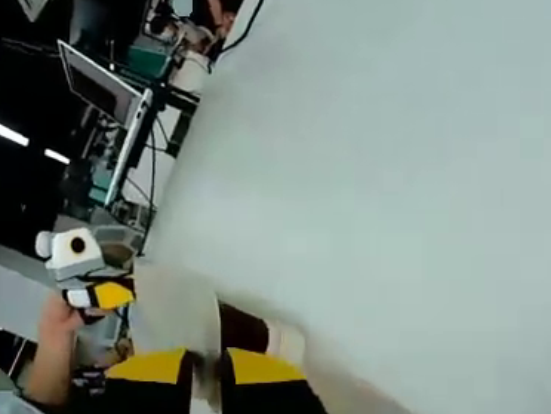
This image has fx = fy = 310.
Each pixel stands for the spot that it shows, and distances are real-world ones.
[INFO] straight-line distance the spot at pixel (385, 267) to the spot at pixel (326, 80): 0.15 meters
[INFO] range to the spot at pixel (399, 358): 0.10 meters
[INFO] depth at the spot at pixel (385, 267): 0.12 meters
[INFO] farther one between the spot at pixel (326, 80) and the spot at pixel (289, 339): the spot at pixel (326, 80)
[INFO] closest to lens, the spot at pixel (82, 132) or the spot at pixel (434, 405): the spot at pixel (434, 405)
